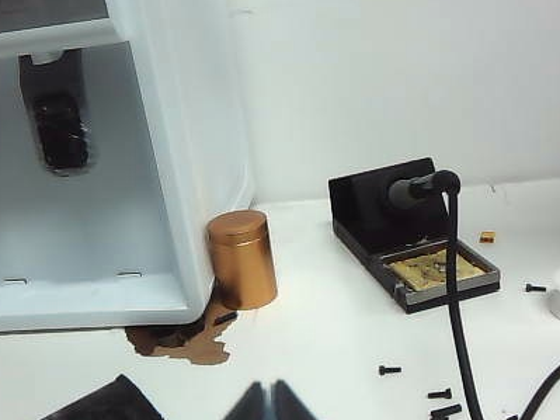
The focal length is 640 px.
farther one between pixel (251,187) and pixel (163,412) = Pixel (251,187)
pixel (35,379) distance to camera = 423 millimetres
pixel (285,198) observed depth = 668 millimetres
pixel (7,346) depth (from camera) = 466 millimetres
